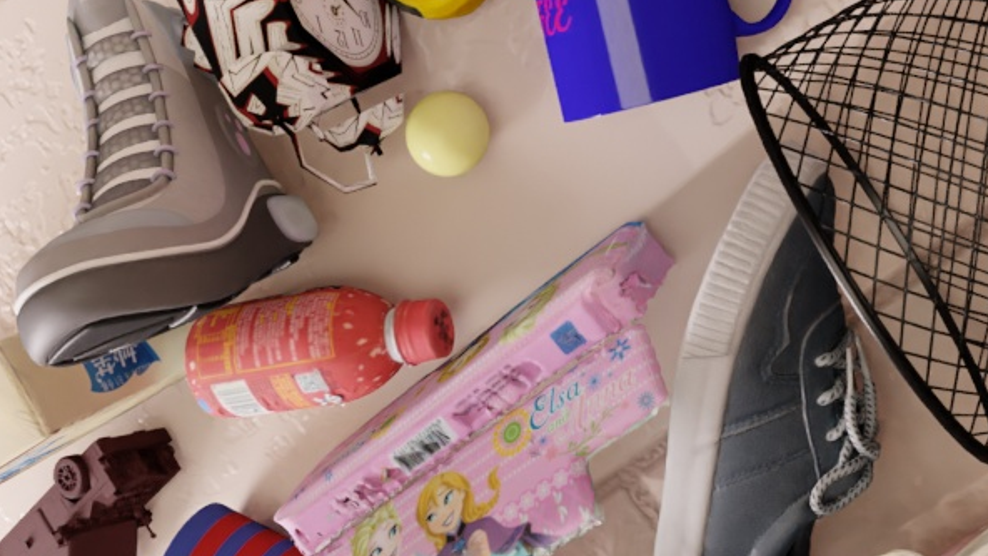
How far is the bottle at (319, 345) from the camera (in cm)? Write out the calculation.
Endpoints: (183, 367), (453, 328)
True span: about 13.9 cm
Apparent span = sqrt((453 - 183)^2 + (367 - 328)^2) = 273 px
Focal length: about 1530 px
Depth = focal length * true span / apparent span = 1530 * 13.9 / 273 = 77.9 cm
